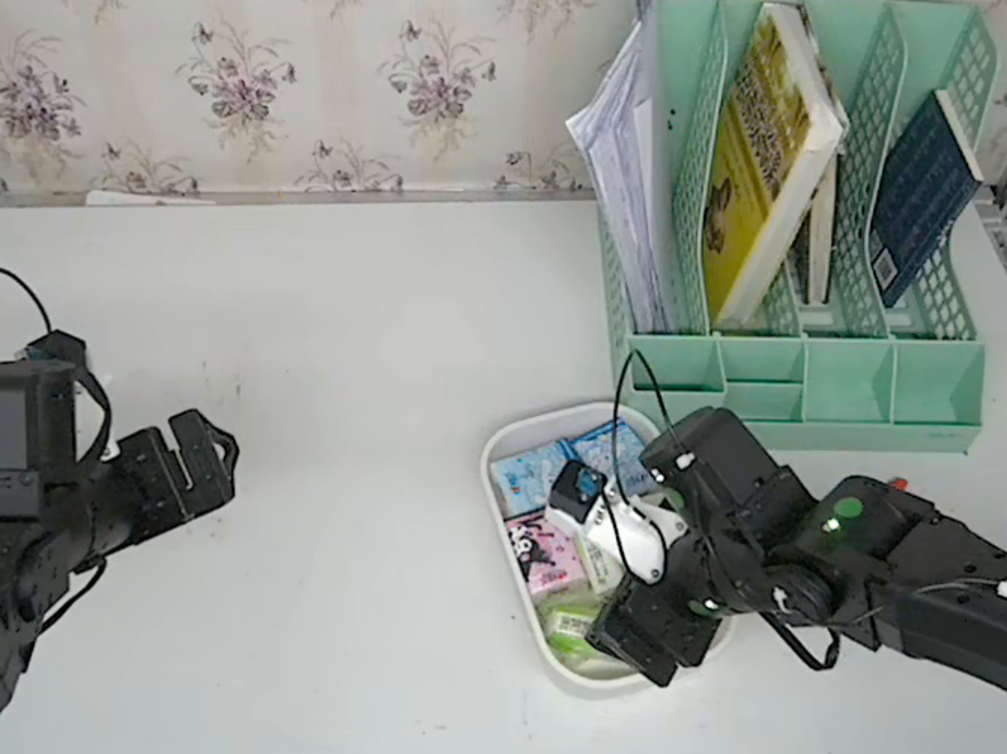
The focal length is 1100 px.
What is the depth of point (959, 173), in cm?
101.4
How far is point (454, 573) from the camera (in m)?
0.963
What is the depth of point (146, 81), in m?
1.160
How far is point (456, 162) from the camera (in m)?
1.241
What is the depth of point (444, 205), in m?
1.249
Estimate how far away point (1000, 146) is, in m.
1.231
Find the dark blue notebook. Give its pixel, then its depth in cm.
(929, 179), 106.1 cm
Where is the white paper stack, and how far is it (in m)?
(618, 125), 0.879 m
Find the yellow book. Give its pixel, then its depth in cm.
(782, 123), 96.1 cm
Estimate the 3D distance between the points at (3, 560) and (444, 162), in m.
0.787
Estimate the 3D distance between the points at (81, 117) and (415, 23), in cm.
37.9
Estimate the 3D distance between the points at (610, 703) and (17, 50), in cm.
84.8
